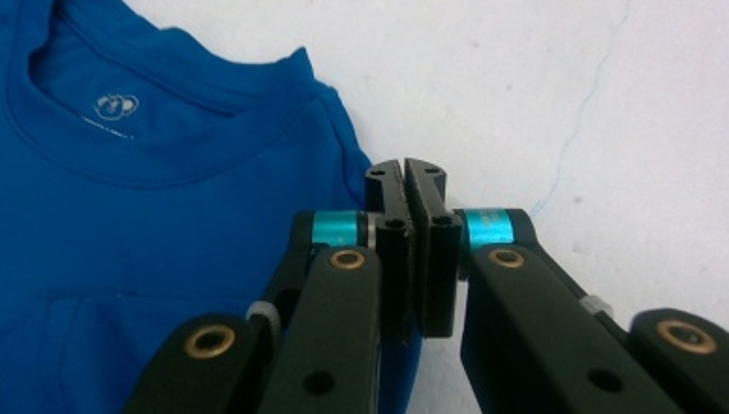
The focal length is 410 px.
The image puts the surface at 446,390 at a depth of four inches.
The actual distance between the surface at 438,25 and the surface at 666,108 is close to three inches.
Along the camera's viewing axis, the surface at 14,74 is six inches out.
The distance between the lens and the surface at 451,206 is five inches.
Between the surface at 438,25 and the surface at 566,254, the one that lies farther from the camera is the surface at 438,25.
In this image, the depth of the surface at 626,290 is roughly four inches.
